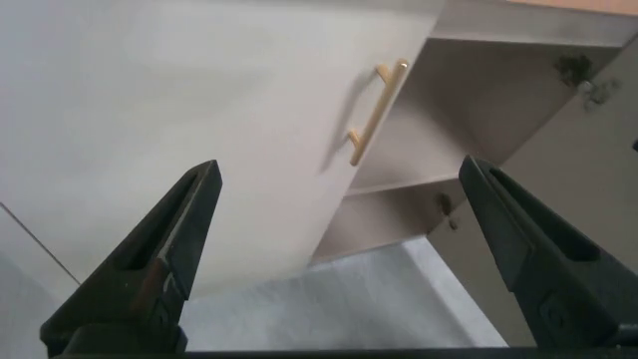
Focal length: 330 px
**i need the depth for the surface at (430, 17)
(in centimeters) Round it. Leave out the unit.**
29

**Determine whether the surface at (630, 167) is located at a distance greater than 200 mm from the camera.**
yes

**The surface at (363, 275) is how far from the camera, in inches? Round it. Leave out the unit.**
36

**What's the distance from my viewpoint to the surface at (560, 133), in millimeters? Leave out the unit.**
562

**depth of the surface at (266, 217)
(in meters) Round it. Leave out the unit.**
0.49

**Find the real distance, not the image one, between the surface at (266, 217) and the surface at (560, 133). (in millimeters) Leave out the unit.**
526

